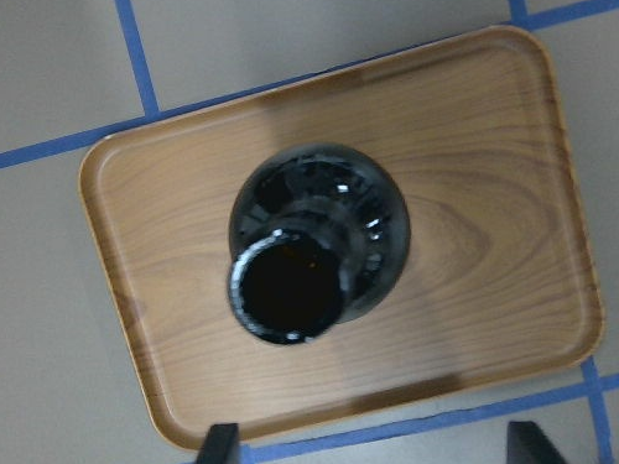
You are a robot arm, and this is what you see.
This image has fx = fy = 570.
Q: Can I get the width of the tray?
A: 314 millimetres or so.
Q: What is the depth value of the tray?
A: The tray sits about 379 millimetres away.
